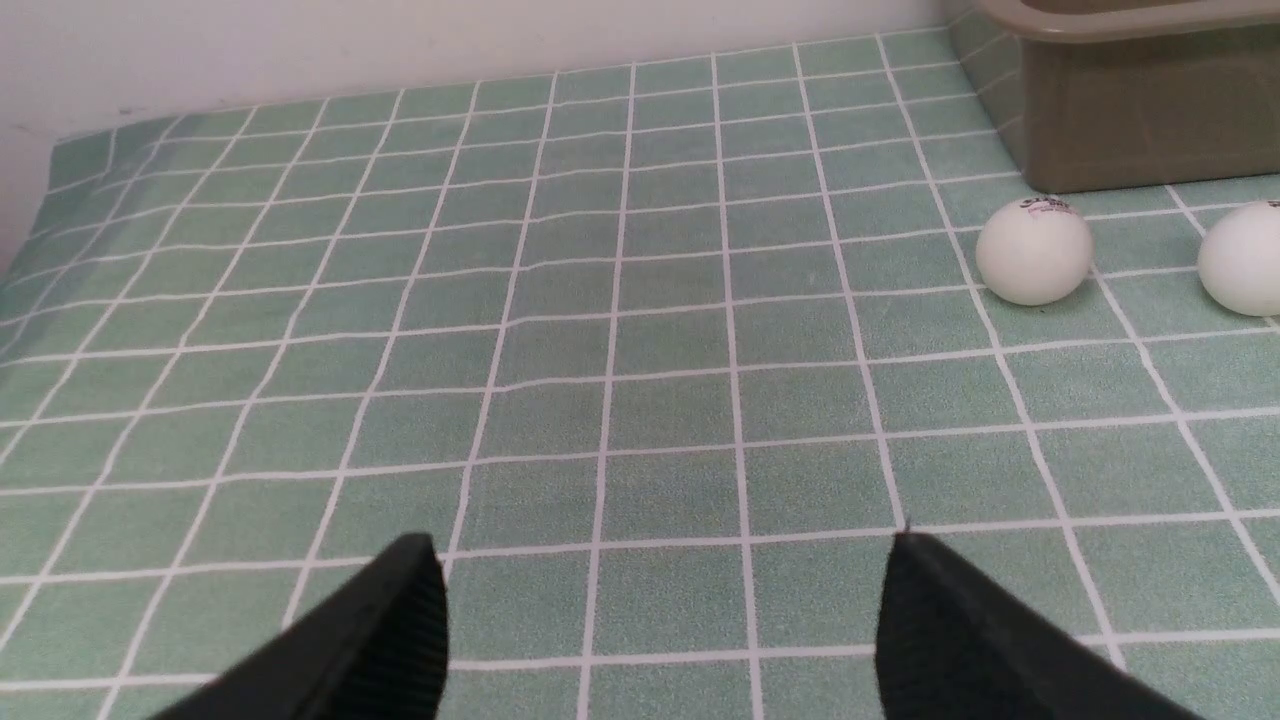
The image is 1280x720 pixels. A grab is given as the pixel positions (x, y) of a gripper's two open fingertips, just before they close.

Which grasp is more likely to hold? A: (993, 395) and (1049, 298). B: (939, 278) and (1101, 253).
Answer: B

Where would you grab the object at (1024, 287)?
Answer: [[932, 270], [1125, 298]]

